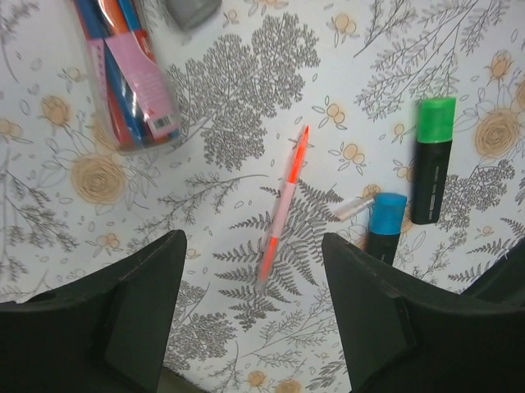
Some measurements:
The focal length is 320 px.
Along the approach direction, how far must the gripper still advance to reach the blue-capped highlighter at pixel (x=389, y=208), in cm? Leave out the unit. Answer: 8.2
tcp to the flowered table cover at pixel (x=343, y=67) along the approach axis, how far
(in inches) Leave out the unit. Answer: 5.7
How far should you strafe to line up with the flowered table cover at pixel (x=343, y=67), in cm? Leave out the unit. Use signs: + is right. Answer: 6.5
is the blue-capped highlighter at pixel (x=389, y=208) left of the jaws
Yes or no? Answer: no
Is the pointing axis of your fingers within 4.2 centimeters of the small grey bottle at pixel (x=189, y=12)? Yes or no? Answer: no
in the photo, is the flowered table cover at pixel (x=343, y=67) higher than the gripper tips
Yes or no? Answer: yes
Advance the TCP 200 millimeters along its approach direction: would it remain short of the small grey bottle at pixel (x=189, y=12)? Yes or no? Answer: no
